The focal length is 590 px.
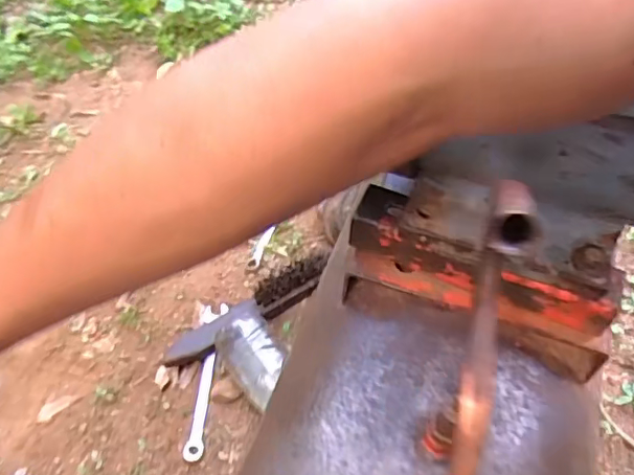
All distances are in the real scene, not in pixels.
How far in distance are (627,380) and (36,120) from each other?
2.968ft

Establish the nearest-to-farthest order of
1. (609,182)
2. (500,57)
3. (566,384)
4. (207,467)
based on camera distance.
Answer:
(500,57) < (609,182) < (566,384) < (207,467)

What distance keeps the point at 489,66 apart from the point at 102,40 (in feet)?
3.336

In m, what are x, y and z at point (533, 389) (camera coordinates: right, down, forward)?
(0.134, 0.095, 0.365)

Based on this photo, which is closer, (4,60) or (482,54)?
(482,54)

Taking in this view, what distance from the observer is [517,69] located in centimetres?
17.1

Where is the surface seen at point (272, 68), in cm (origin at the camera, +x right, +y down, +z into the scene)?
(-1.4, -5.2, 17.9)

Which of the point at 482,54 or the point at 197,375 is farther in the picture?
the point at 197,375

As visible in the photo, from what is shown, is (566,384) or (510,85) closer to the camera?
(510,85)

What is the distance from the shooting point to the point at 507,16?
166mm

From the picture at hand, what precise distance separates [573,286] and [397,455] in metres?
0.141

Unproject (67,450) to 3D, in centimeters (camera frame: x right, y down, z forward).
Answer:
(-26.5, 22.7, 62.4)

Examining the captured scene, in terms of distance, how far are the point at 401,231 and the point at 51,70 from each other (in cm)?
85.0

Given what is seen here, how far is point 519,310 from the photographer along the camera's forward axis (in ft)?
1.206

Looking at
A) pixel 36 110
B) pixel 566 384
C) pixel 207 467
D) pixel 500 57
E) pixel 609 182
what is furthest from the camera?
pixel 36 110

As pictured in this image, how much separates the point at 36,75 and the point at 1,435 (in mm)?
610

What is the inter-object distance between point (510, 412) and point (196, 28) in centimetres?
90.2

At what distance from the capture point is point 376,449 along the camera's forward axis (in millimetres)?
336

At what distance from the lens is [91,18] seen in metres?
1.022

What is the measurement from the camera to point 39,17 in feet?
3.379

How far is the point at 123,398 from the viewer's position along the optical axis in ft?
2.164

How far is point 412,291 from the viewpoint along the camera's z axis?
0.385m

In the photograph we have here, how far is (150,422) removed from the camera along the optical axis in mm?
641
